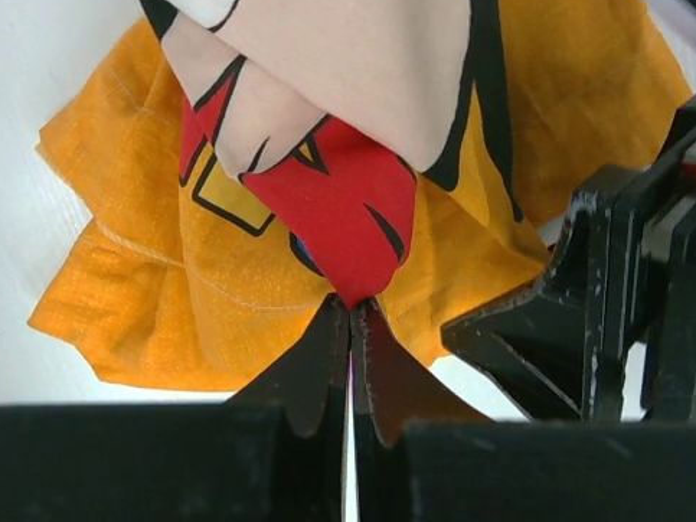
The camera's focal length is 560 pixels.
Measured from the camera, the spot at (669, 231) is 13.6 cm away.
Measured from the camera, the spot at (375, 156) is 14.4 cm away.
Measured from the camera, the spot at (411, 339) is 23.8 cm away.
